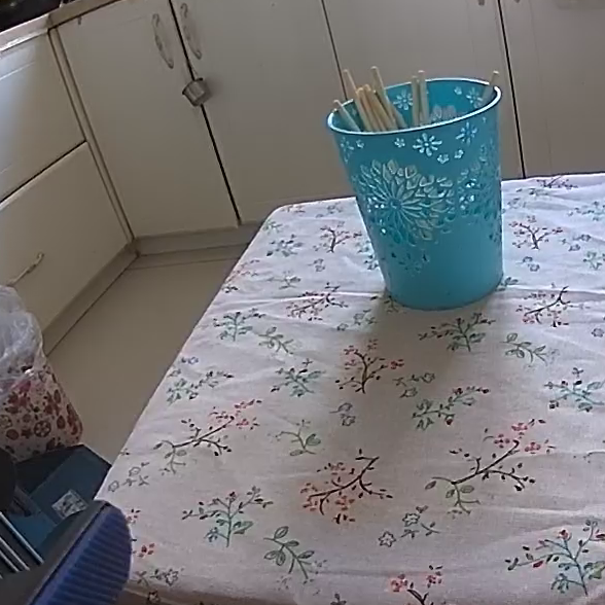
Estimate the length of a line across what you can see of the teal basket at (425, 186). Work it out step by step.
Real size ≈ 11.0 cm
Edges: (363, 219), (500, 175)
Size in pixels = √((500 − 363)² + (219 − 175)²) = 144 px
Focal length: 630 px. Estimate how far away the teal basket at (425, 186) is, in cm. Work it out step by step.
Distance = focal length × real size / size in pixels = 630 × 11.0 / 144 = 48.1 cm
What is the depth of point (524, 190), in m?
0.656
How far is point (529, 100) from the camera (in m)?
1.271
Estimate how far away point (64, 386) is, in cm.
132.5
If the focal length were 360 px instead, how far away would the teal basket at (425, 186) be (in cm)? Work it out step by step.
Distance = focal length × real size / size in pixels = 360 × 11.0 / 144 = 27.5 cm
